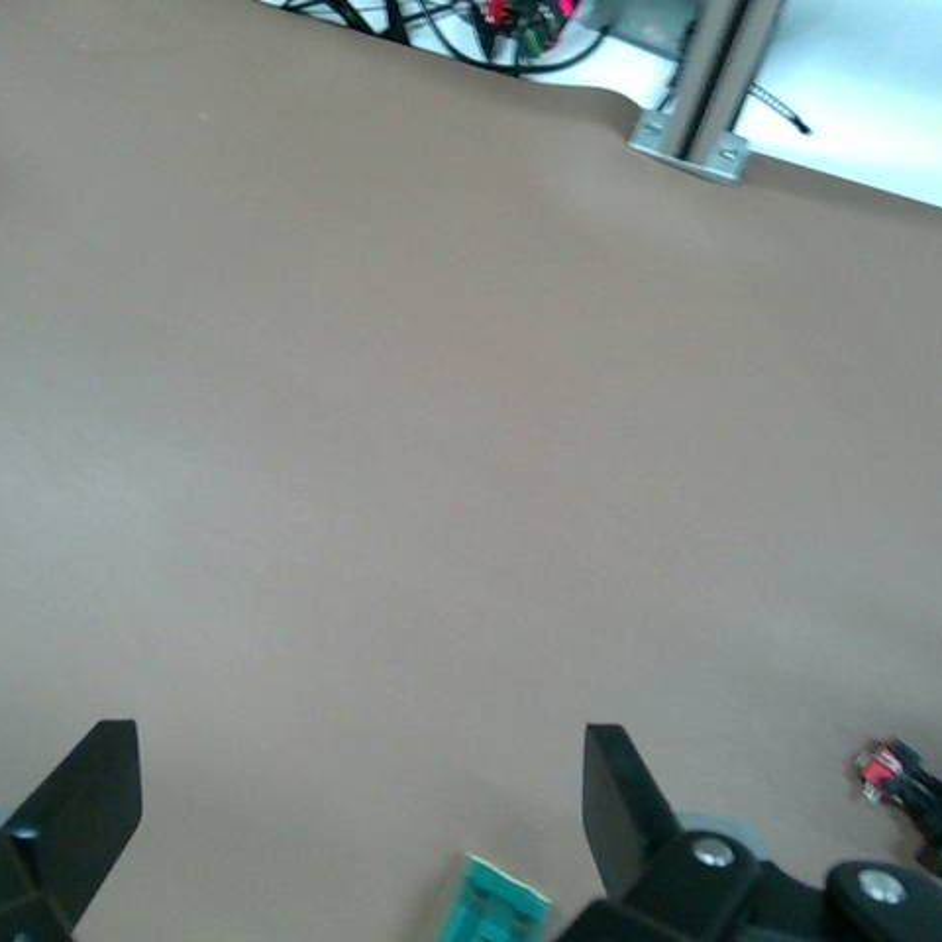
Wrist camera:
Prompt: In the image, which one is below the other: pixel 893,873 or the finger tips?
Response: pixel 893,873

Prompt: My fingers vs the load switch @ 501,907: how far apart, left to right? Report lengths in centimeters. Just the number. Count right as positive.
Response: 5.8

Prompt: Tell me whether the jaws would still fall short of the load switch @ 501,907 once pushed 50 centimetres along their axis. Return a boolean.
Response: false

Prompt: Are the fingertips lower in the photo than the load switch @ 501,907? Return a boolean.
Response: false

